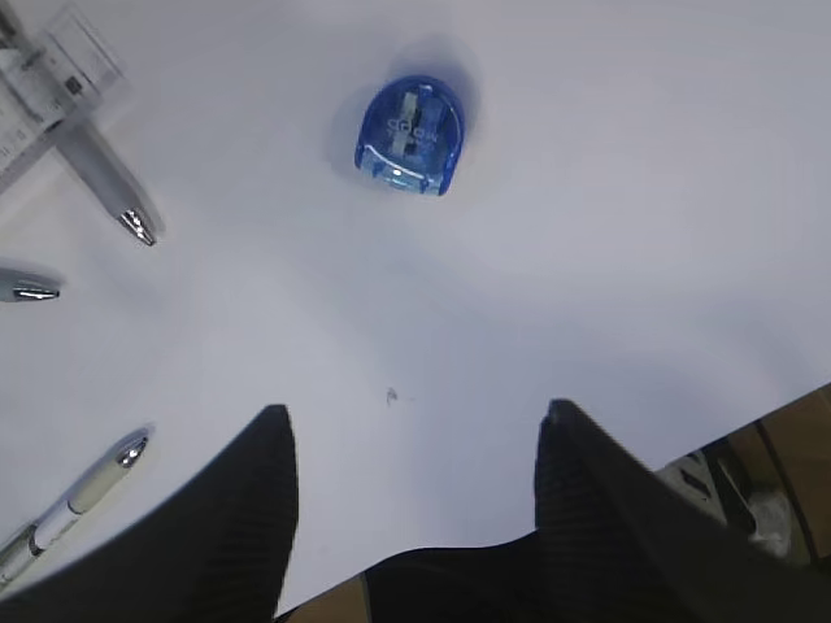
(1) Quick one: depth of the blue pencil sharpener? A rough figure will do.
Solution: The blue pencil sharpener has a depth from the camera of 22 centimetres.
(2) how wide would u say the blue pencil sharpener is
A rough figure will do.
Solution: The blue pencil sharpener measures 4 centimetres across.
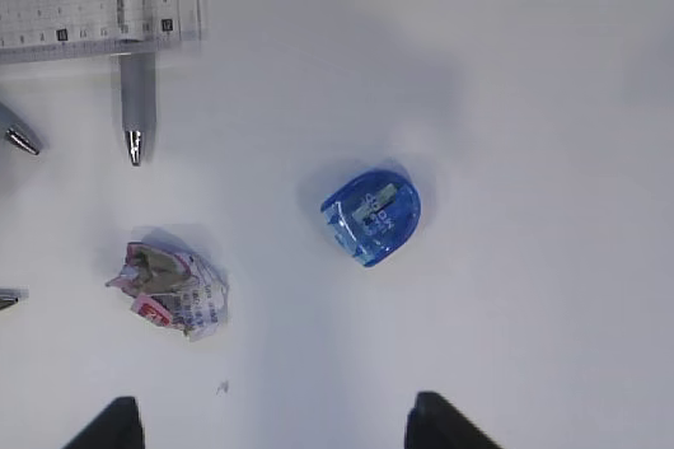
(3) Quick one: depth of the paper ball? A rough figure will do.
Solution: The paper ball has a depth from the camera of 29 centimetres.
(4) how wide would u say the blue sharpener is
A rough figure will do.
Solution: The blue sharpener measures 4 centimetres across.
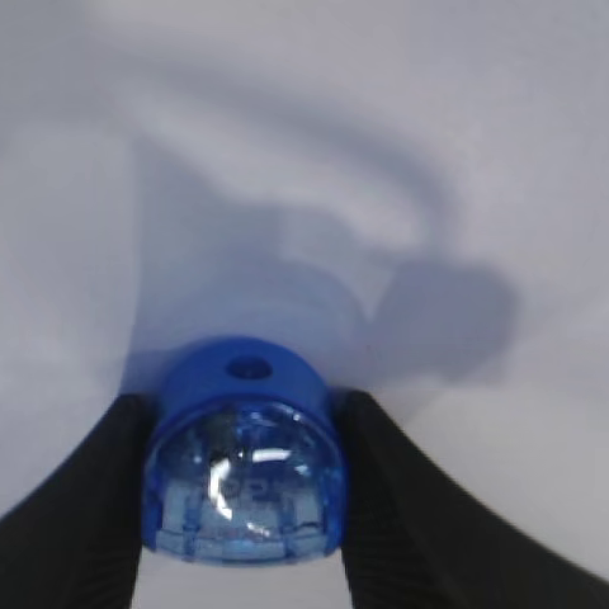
(5) Quick one: depth of the blue pencil sharpener? A rough figure will do.
Solution: The blue pencil sharpener has a depth from the camera of 10 centimetres.
